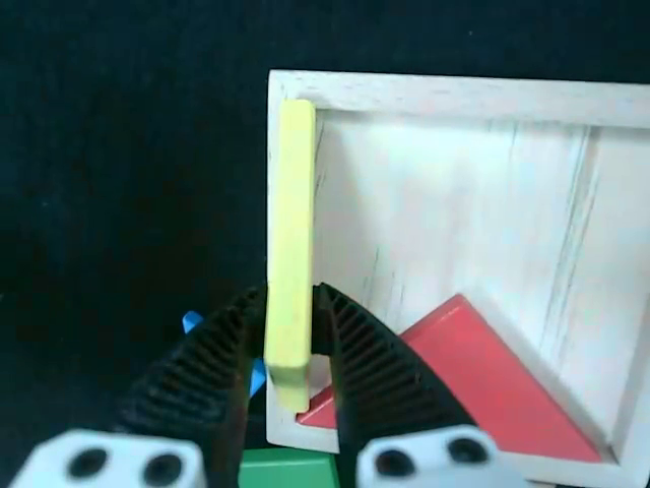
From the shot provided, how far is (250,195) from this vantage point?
146 mm

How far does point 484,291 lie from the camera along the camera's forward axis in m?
0.140

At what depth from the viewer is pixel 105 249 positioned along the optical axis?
0.161 metres

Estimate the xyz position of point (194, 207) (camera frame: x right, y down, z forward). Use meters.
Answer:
(-0.041, -0.010, 0.151)

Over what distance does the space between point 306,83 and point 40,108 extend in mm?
91

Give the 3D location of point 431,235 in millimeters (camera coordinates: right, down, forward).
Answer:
(34, -1, 138)

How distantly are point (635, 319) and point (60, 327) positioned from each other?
0.630ft

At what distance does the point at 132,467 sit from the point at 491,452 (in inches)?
2.27

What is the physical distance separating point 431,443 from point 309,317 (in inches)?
1.89

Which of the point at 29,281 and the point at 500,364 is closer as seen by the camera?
the point at 500,364

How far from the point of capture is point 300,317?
11.8cm

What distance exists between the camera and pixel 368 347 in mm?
107

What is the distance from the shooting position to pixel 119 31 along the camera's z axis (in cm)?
14.1

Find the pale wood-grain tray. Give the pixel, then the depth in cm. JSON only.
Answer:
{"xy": [447, 86], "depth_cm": 12.4}

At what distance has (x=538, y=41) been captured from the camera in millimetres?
121

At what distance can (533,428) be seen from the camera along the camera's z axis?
144mm

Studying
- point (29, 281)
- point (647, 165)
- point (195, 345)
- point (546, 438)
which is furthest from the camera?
point (29, 281)

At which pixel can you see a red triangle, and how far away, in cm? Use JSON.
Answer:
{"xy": [477, 376], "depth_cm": 14.3}

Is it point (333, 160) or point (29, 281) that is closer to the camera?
point (333, 160)
